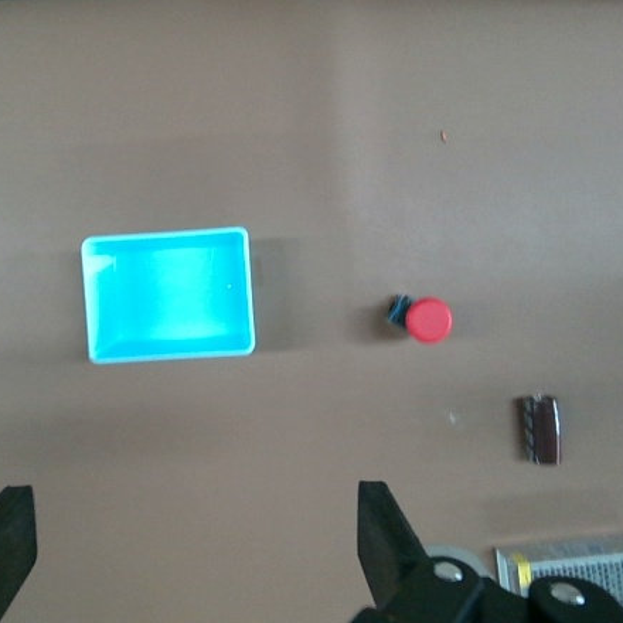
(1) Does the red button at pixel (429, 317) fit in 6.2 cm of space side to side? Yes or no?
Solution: yes
